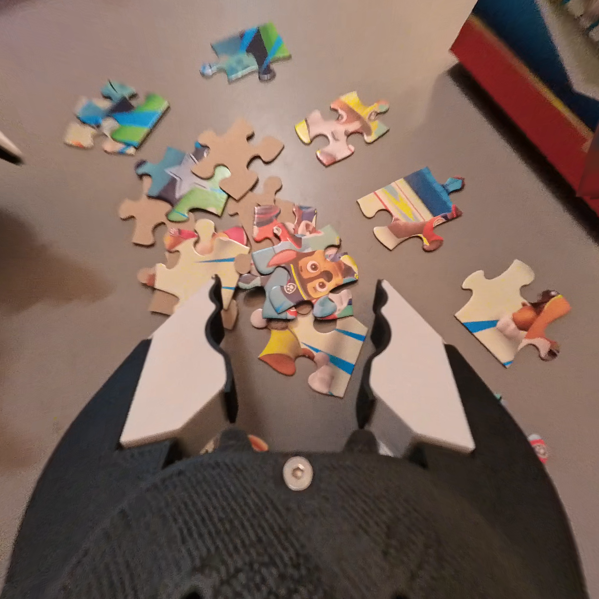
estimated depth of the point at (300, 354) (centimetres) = 15.9
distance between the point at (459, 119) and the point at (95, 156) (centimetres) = 28.2
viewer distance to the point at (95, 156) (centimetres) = 19.6
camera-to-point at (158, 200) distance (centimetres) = 18.5
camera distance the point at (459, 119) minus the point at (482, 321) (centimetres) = 3.3
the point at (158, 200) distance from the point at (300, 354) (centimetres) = 15.3
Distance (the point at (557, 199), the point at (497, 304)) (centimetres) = 9.1
